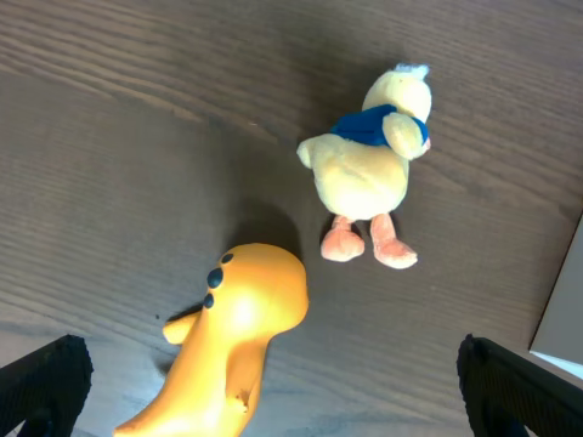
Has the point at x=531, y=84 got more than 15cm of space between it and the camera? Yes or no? Yes.
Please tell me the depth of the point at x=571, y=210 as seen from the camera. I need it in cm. 34.2cm.
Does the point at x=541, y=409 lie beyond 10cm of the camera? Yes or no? No.
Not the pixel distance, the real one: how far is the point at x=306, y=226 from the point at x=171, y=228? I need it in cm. 10.5cm.
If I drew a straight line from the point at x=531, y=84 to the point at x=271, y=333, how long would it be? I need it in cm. 31.1cm.
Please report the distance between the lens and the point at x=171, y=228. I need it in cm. 30.0cm.
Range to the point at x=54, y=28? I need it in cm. 31.0cm.
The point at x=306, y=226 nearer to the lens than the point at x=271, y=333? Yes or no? No.
